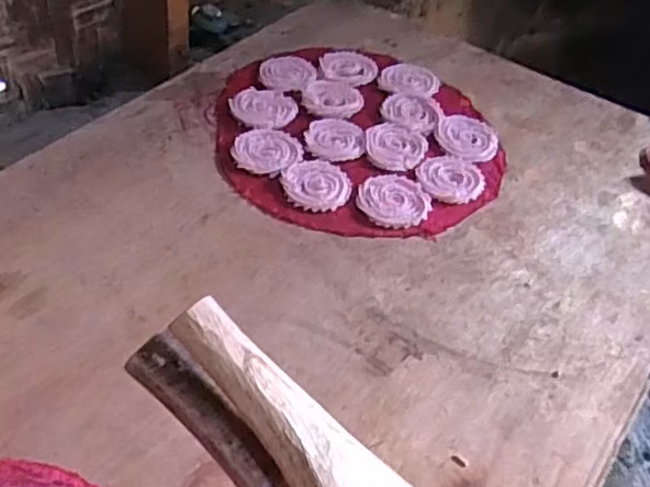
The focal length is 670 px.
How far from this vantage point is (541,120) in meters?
0.85

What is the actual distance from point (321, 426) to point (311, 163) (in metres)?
0.49

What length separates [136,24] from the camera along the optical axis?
37.38 inches

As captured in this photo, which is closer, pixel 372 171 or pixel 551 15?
pixel 372 171

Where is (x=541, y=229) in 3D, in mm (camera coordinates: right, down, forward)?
(230, -15, 718)

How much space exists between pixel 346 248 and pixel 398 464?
230 millimetres

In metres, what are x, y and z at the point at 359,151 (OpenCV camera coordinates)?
(0.040, -0.105, 0.776)

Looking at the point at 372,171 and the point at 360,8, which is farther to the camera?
the point at 360,8

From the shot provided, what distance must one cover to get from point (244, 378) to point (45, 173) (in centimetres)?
52.1

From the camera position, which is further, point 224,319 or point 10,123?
point 10,123

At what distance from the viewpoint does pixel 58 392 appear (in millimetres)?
537

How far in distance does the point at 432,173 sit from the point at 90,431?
440 millimetres

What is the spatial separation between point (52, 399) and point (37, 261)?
0.16 metres

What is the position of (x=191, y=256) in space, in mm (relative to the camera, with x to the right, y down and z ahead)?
(-131, 12, 659)

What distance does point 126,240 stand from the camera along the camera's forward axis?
670 millimetres

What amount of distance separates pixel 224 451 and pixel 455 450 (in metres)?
0.28

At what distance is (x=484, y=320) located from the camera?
62.4cm

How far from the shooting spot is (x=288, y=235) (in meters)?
0.69

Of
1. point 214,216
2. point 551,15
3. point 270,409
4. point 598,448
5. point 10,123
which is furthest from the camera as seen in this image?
point 551,15

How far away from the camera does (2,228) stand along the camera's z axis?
2.169 feet

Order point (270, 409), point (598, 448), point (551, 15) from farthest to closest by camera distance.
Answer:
point (551, 15)
point (598, 448)
point (270, 409)

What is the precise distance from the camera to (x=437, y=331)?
2.011ft

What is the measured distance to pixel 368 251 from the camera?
677 mm
